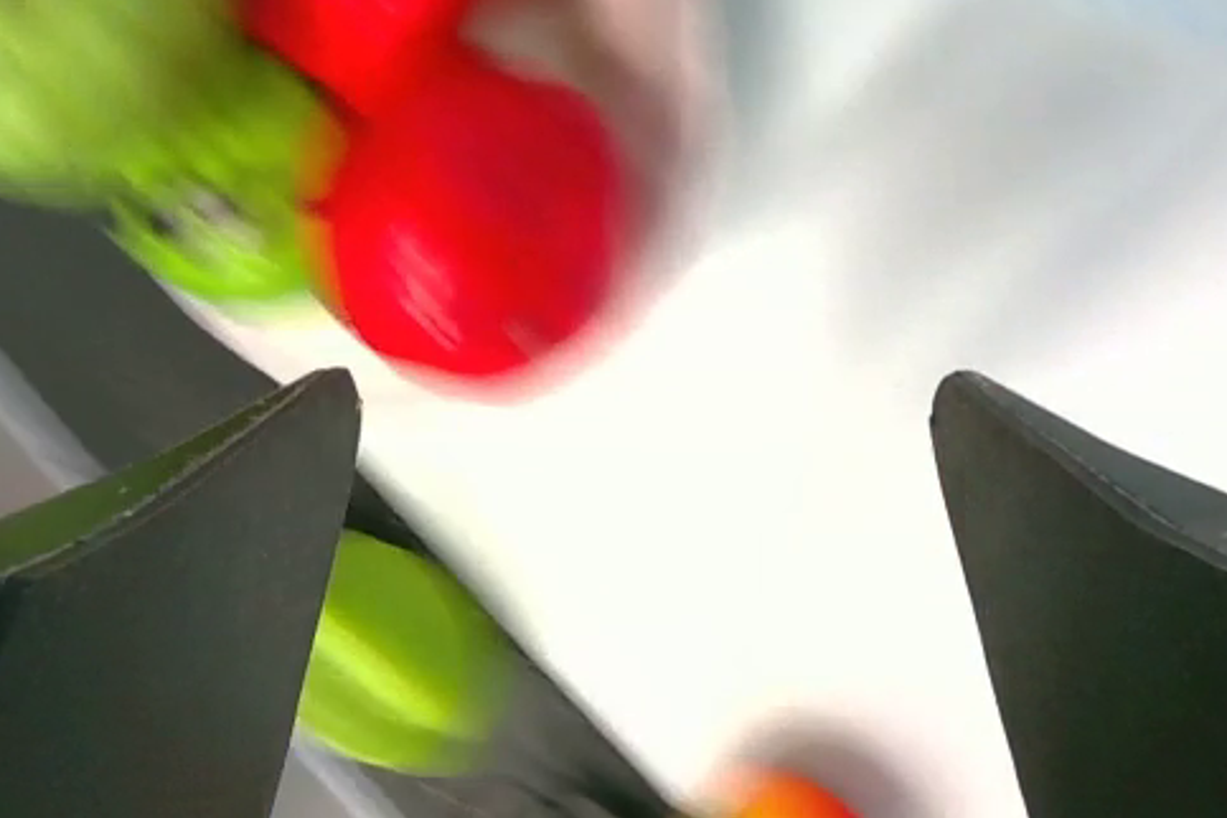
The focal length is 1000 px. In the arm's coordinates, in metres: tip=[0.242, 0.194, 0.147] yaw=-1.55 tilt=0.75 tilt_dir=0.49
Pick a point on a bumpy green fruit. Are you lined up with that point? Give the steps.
Bumpy green fruit: pixel (26, 8)
Where the gripper would land if lowered vertically: (843, 233)
Error right in the image ≈ -0.113 m
Error up in the image ≈ 0.057 m
Image right, in the arm's axes = (cos(yaw), sin(yaw)) = (cos(-1.55), sin(-1.55)) = (0.021, -1.000)
Image up, in the arm's axes = (-sin(yaw), cos(yaw)) = (1.000, 0.021)
Move = error right · image right + error up · image up = -0.113 · (0.021, -1.000) + 0.057 · (1.000, 0.021) = (0.055, 0.114) m
Goal = tip + move = (0.242, 0.194) + (0.055, 0.114) = (0.297, 0.308) m
Distance to move = √(0.055² + 0.114²) = 0.127 m
Lined up (within 0.02 m)? 0.127 ≥ 0.02, so no
